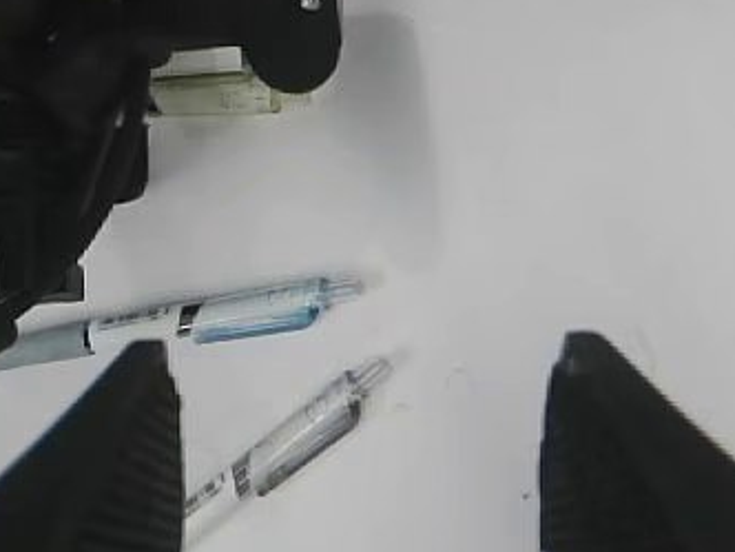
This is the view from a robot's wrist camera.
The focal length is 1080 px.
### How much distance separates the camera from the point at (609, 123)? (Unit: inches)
~14.3 in

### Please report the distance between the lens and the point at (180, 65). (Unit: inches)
~15.3 in

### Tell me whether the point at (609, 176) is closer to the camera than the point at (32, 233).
no

